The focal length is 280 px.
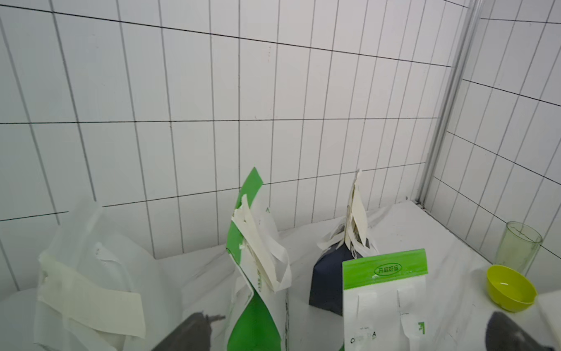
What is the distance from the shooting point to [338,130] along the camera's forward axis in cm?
75.4

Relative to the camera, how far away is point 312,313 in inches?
22.24

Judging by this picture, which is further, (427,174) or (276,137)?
(427,174)

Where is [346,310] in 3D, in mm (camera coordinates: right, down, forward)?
(81, 150, 327)

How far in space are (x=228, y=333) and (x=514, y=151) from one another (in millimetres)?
798

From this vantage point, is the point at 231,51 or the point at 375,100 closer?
the point at 231,51

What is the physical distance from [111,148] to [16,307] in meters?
0.285

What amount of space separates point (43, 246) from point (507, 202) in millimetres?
1087

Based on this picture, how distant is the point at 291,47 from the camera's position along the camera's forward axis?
620mm

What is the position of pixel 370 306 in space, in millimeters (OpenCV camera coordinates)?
(113, 152, 332)

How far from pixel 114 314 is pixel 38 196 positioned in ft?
1.100

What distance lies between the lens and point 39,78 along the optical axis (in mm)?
529

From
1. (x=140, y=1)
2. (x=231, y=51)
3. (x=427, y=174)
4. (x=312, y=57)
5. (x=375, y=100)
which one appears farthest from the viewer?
(x=427, y=174)

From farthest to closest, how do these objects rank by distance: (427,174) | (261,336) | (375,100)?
1. (427,174)
2. (375,100)
3. (261,336)

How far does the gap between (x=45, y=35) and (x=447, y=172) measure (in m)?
1.014

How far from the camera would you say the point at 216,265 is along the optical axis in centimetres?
67.0

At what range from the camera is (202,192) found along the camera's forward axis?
0.704 m

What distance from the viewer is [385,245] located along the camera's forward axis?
0.732 m

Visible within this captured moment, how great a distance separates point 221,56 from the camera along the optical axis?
588 mm

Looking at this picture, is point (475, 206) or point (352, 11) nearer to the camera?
point (352, 11)

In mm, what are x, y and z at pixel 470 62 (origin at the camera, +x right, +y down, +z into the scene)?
(585, -328, 748)

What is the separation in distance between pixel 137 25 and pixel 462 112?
862 mm

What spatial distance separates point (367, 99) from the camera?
29.17 inches
